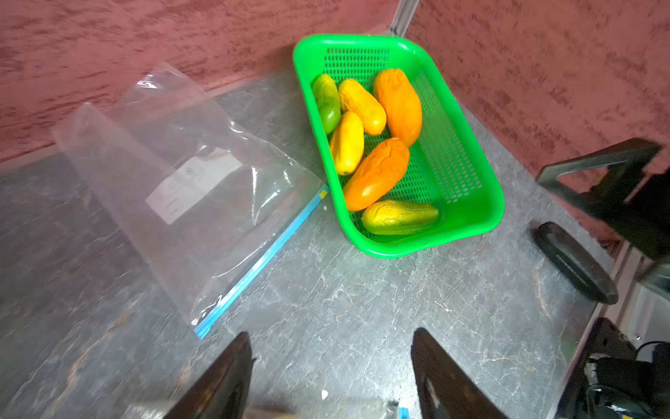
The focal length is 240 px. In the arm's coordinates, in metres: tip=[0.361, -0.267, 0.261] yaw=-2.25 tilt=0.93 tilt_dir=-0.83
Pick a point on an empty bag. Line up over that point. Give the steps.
Empty bag: at (217, 217)
Going straight down, the gripper lands at: (296, 331)
Gap right in the image ≈ -0.127 m
Gap up in the image ≈ 0.143 m
Image right, in the arm's axes = (cos(yaw), sin(yaw)) = (cos(-2.25), sin(-2.25)) = (-0.628, -0.778)
Image up, in the arm's axes = (-sin(yaw), cos(yaw)) = (0.778, -0.628)
Move = gap right × image right + gap up × image up = -0.127 × (-0.628, -0.778) + 0.143 × (0.778, -0.628) = (0.191, 0.009) m
Goal = tip + move = (0.361, -0.267) + (0.191, 0.009) = (0.552, -0.258) m
Distance to move = √(0.191² + 0.009²) = 0.191 m
Lined up before the move (within 0.02 m)? 0.191 ≥ 0.02, so no
